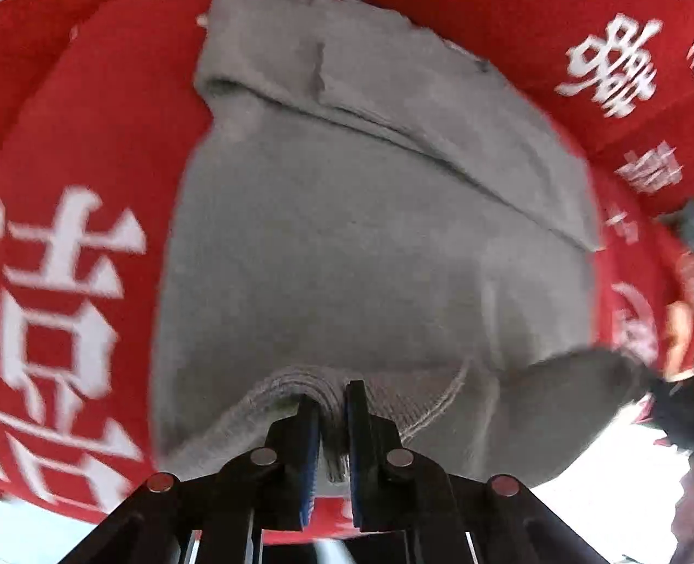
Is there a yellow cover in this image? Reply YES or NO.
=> NO
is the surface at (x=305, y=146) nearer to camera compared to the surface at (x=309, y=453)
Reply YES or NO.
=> NO
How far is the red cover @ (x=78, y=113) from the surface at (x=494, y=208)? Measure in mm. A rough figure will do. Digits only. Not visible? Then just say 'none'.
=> 348
